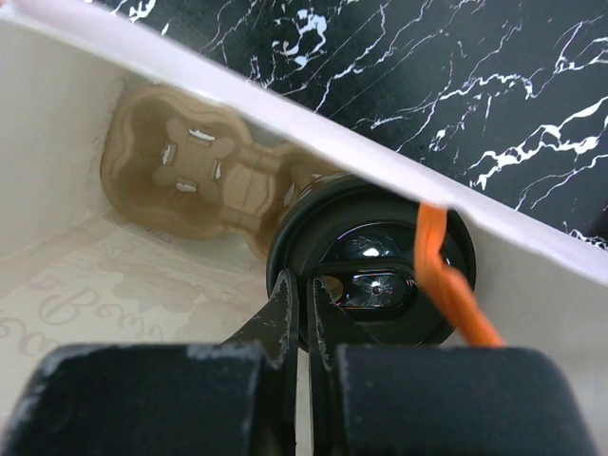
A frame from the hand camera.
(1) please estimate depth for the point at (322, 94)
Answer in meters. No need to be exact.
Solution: 0.30 meters.
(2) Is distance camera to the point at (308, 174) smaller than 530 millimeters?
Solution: Yes.
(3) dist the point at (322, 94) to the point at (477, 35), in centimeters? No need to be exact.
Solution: 13 centimeters.
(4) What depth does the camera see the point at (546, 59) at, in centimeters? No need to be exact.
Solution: 30 centimeters.
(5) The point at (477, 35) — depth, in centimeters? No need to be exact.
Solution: 30 centimeters.
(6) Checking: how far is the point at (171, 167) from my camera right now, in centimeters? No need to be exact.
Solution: 31 centimeters.
